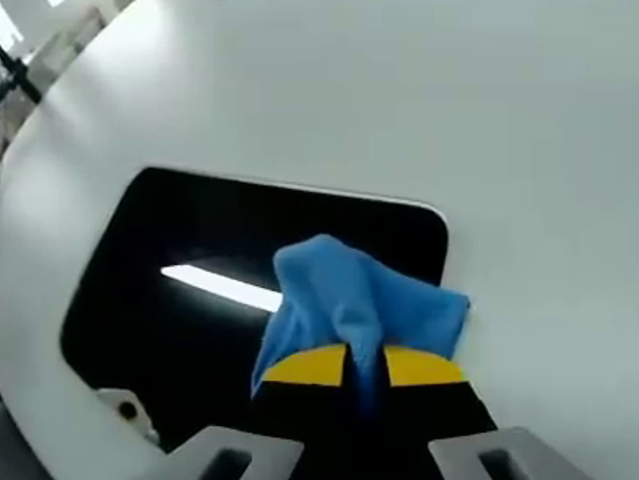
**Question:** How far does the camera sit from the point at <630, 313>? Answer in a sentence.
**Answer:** The picture puts the point at <630, 313> at a depth of 10.5 centimeters.

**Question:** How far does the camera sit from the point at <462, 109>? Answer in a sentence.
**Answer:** The picture puts the point at <462, 109> at a depth of 18.1 centimeters.

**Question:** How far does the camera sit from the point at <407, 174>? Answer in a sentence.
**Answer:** The picture puts the point at <407, 174> at a depth of 17.3 centimeters.

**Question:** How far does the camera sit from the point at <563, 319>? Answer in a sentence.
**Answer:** The picture puts the point at <563, 319> at a depth of 11.8 centimeters.

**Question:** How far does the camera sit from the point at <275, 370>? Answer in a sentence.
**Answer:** The picture puts the point at <275, 370> at a depth of 9.3 centimeters.

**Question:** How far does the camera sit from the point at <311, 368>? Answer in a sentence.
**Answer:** The picture puts the point at <311, 368> at a depth of 9.4 centimeters.

